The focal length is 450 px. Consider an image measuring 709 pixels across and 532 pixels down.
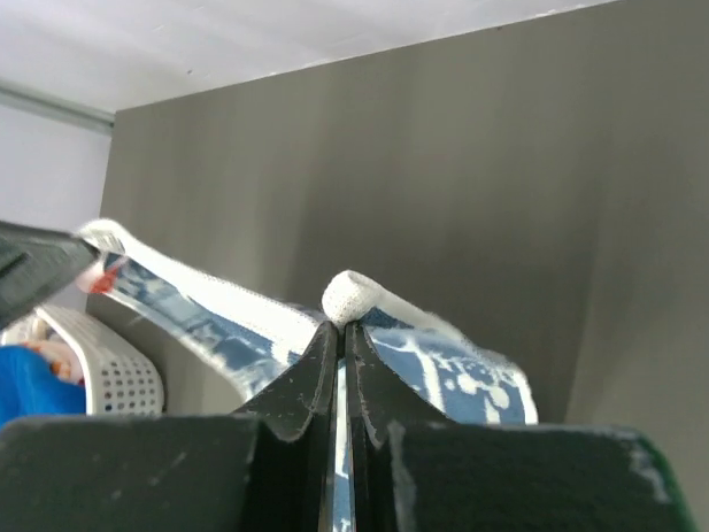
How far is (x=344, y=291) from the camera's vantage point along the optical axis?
134 millimetres

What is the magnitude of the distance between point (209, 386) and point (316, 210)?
8.29 inches

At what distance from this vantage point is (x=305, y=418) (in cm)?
7.3

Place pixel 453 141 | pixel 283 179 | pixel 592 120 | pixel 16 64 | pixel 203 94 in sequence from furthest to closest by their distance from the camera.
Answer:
pixel 16 64 > pixel 203 94 > pixel 283 179 > pixel 453 141 > pixel 592 120

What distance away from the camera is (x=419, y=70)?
1.003 feet

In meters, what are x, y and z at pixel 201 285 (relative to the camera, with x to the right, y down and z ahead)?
(-0.067, 0.009, 0.198)

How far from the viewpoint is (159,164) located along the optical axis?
0.549 m

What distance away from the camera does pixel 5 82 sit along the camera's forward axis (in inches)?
23.80

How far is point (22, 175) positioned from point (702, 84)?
0.787 meters

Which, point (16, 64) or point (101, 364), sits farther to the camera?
point (16, 64)

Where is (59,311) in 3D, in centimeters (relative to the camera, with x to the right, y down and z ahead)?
(-35.9, 5.6, 54.1)

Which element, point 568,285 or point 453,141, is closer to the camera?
point 568,285

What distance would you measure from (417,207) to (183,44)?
0.858ft

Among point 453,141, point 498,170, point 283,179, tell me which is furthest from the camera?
point 283,179

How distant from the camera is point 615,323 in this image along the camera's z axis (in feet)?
0.712

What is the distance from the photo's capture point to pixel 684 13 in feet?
0.687

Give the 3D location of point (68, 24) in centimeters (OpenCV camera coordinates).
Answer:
(-25.0, -21.1, 39.1)

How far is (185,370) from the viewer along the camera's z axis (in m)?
0.469

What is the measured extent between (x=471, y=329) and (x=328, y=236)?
5.38 inches

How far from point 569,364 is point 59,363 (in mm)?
493

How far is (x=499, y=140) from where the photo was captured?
0.264 m

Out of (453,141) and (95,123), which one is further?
(95,123)

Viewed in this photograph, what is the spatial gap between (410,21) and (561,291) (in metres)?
0.194
